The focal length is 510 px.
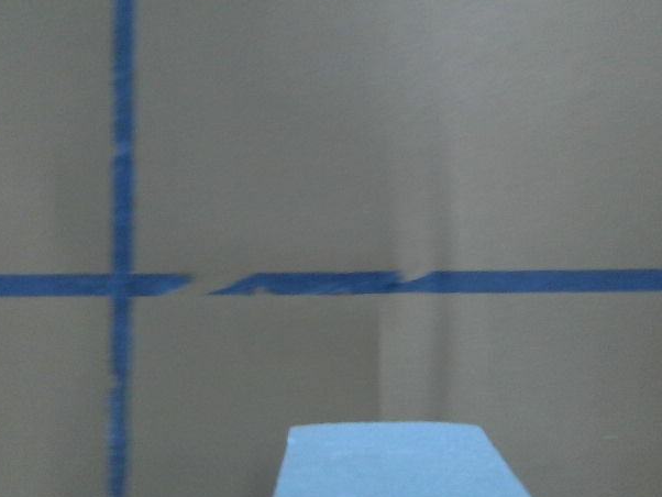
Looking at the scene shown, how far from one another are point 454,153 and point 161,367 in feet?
0.564

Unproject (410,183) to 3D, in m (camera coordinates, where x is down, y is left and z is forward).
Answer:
(-0.031, -0.038, 0.240)

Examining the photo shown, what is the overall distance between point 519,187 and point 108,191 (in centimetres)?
19.4

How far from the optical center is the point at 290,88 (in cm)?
24.0

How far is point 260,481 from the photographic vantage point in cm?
24.2

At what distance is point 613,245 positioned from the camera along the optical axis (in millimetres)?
239

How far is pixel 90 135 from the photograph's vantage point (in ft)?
0.789

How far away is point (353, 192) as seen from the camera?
0.787 ft

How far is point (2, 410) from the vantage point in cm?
24.3

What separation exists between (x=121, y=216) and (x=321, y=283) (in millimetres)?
99

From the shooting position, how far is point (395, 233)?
0.240 m

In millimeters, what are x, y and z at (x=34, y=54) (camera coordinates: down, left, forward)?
(-92, 140, 240)

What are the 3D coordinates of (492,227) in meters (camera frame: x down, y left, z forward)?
(-0.010, -0.076, 0.239)

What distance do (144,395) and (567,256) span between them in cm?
21.1

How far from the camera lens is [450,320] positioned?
240 mm

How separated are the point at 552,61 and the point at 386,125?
8.5cm

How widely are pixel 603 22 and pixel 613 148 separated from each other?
0.060 meters

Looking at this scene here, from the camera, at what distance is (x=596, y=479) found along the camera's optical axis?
240 millimetres
